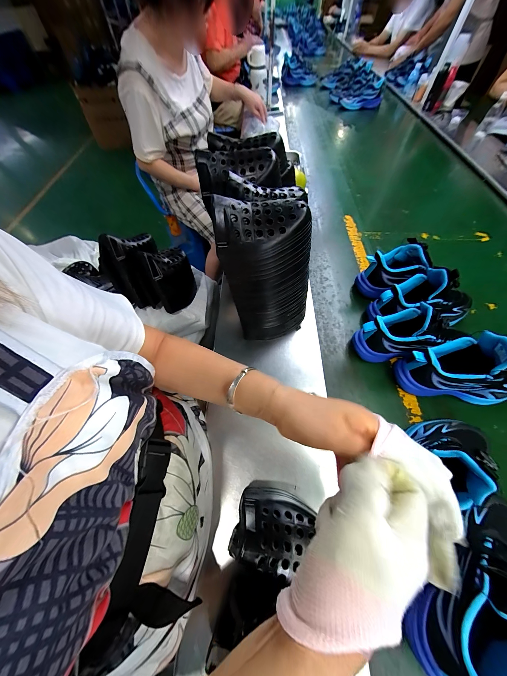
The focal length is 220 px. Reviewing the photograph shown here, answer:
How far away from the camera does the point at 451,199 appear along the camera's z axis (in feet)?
2.97

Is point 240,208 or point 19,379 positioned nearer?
point 19,379

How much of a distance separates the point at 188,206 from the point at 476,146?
1.56 meters

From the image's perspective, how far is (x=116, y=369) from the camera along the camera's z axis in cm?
18.4

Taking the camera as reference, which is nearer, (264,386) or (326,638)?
(326,638)

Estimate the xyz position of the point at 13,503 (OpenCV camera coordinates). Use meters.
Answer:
(-0.129, 0.089, 0.119)

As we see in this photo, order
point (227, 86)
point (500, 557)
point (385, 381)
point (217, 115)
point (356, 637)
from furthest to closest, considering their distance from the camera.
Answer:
point (217, 115) > point (227, 86) > point (385, 381) > point (500, 557) > point (356, 637)

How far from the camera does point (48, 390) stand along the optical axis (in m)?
0.15

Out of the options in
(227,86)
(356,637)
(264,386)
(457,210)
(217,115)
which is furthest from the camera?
(217,115)

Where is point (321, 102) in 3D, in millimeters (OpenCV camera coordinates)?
(482, -1678, 1573)

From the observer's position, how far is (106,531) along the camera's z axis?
17.0 cm

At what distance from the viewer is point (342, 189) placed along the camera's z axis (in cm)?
89.0

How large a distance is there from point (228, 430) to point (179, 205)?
107.3 cm

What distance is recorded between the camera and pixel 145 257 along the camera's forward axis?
447 mm

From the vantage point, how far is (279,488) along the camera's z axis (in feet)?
1.17

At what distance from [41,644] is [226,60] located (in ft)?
7.67

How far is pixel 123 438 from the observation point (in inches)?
7.21

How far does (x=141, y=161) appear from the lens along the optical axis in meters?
0.88

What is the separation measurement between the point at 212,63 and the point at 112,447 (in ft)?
7.53

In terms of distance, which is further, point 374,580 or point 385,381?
point 385,381

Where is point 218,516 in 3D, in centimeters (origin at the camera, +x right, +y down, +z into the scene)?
(-5.4, 27.6, 34.2)

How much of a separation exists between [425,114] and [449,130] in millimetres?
195

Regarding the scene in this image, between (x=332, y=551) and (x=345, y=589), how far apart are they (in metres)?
0.02
